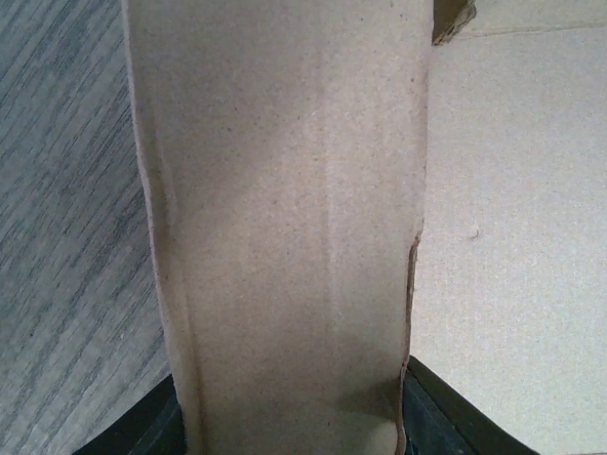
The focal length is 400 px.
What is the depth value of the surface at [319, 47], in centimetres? 6.4 cm
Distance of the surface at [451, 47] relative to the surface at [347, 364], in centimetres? 12.7 cm
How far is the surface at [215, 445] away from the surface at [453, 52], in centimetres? 14.8 cm
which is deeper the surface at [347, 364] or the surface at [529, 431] the surface at [529, 431]
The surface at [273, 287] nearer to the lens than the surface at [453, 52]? yes
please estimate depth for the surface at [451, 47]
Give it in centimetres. 14.9 cm
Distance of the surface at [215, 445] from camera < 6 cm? no
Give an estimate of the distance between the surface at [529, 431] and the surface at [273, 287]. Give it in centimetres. 15.9 cm
